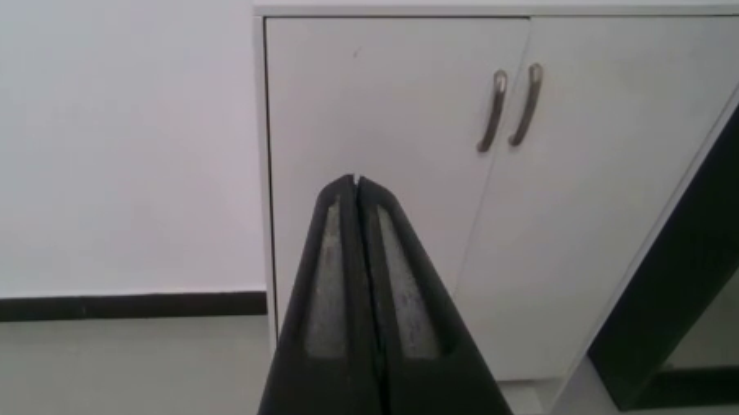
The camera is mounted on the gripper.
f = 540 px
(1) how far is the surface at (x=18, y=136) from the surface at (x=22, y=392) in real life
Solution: 48.4 centimetres
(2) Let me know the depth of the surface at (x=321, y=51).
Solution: 46.7 centimetres
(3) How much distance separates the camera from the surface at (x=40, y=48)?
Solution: 68.7 centimetres
